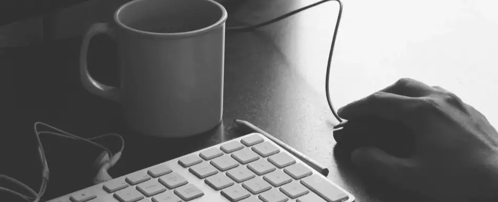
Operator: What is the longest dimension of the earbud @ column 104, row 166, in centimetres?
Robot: Roughly 2.9 cm
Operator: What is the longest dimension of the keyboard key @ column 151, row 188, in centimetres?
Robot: Roughly 2.0 cm
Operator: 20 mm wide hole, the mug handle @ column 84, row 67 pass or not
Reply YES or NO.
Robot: NO
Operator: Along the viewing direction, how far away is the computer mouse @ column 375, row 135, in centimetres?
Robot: Roughly 73.3 cm
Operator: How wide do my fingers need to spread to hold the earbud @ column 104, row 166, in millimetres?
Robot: Roughly 17 mm
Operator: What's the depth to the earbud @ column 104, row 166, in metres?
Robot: Roughly 0.702 m
